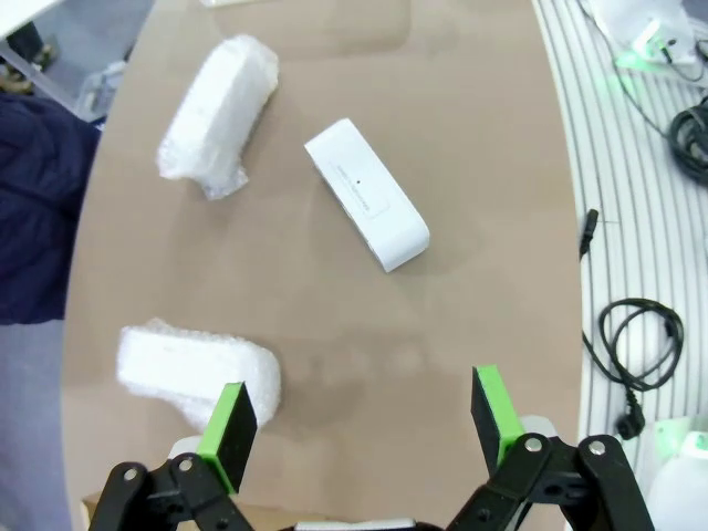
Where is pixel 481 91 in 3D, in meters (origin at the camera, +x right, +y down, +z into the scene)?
(0.141, -0.207, 0.413)

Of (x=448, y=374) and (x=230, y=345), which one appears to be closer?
(x=230, y=345)

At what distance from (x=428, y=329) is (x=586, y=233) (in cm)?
28.6

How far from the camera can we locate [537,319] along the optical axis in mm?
362

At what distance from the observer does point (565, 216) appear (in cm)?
37.8

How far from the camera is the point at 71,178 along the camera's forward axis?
0.50m

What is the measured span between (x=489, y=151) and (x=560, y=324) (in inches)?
7.61

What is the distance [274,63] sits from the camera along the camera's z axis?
0.41 meters

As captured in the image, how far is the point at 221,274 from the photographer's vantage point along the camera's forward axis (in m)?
0.40

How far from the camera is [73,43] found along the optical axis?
175.8 centimetres

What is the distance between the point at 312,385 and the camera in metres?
0.37

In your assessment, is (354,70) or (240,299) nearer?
(240,299)

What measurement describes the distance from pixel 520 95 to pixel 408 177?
173mm

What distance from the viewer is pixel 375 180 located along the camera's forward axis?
1.077 ft

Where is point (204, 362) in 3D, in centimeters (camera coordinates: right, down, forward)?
(-12.5, 7.3, 30.6)

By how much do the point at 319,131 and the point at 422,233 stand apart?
0.608 ft

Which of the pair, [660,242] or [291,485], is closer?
[291,485]

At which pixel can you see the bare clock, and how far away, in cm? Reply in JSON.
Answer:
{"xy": [367, 194], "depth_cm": 32.7}
